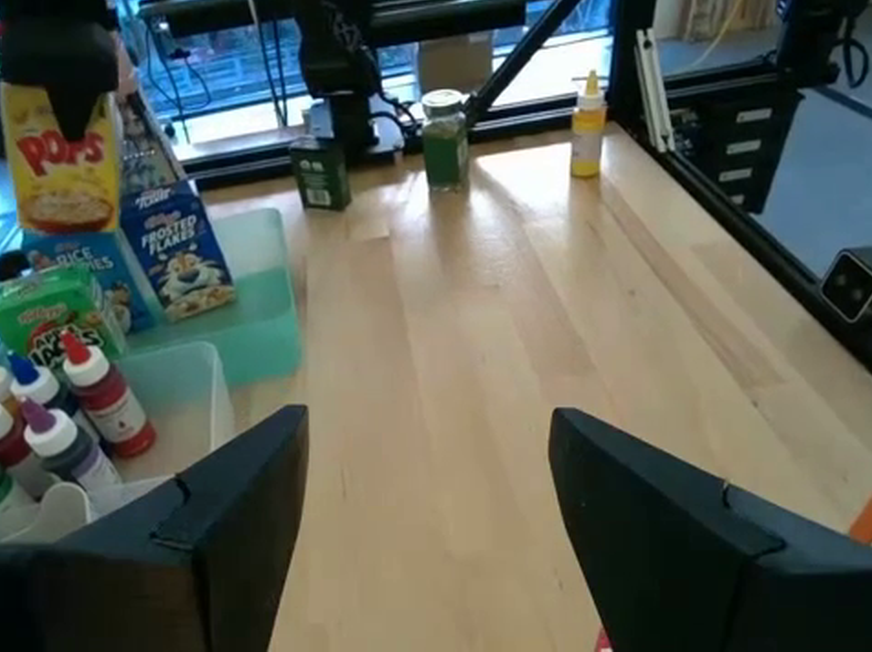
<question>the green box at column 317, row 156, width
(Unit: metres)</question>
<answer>0.060 m</answer>
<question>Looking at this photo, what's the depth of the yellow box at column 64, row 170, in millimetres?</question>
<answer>444 mm</answer>
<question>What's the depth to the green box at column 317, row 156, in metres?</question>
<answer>0.673 m</answer>
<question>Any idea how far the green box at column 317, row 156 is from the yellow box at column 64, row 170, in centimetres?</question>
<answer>29.5 cm</answer>
